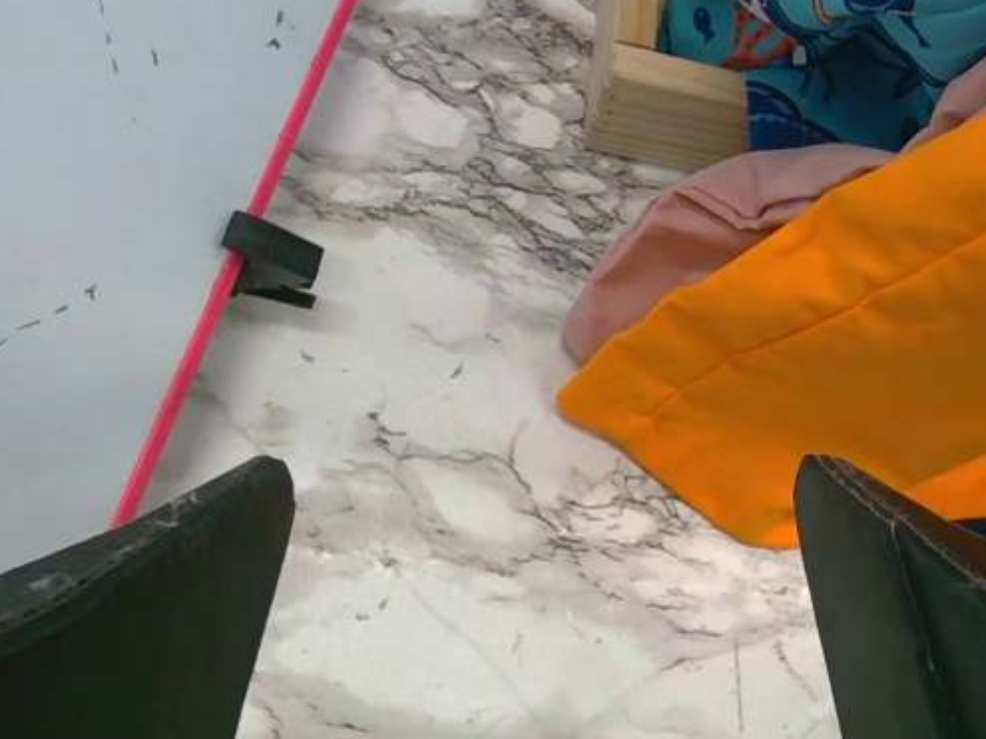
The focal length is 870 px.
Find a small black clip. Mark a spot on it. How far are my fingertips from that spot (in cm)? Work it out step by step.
Where the fingertips would meet: pixel (547, 475), depth ~ 14.9 cm
Small black clip: pixel (285, 257), depth ~ 28.2 cm
Ahead = object depth - fingertip depth = 28.2 - 14.9 = 13.3 cm
Right of the fingertips ~ -9.2 cm
Down from the fingertips ~ -5.4 cm
Distance = sqrt(ahead**2 + right**2 + down**2) = sqrt(13.3**2 + (-9.2)**2 + (-5.4)**2) = 17.0 cm
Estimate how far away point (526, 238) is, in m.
0.36
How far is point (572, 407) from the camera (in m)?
0.33
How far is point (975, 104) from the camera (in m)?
0.21
